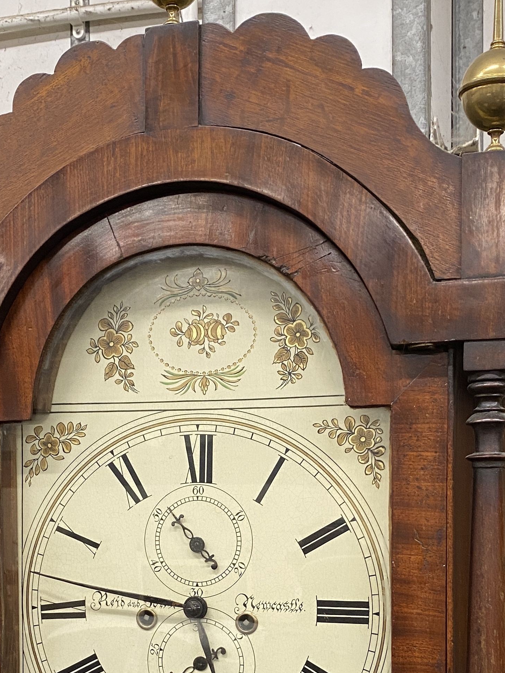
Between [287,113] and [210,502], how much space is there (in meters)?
0.31

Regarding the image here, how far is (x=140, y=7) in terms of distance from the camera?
1.42 metres

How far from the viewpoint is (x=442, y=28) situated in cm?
125

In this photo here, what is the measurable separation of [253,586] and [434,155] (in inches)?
14.2

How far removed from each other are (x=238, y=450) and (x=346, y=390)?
0.10 metres

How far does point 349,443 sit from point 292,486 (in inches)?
2.3

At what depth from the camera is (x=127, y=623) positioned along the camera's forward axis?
810mm

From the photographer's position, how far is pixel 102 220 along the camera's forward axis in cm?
83

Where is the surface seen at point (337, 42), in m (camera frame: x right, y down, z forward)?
(0.06, -0.22, 0.79)

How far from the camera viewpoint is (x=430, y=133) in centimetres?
113

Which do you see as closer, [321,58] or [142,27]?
[321,58]

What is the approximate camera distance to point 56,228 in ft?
2.68

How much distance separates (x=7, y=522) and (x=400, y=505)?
0.33m

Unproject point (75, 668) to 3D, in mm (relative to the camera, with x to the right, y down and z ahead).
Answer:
(-148, 279, 814)

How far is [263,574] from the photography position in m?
0.79

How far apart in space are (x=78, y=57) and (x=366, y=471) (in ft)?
1.34

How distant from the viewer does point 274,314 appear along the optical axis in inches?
32.0

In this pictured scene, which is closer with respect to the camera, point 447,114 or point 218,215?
point 218,215

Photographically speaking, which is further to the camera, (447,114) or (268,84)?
(447,114)

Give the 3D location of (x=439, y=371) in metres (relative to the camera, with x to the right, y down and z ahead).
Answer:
(0.14, 0.03, 0.76)

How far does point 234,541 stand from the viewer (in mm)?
799
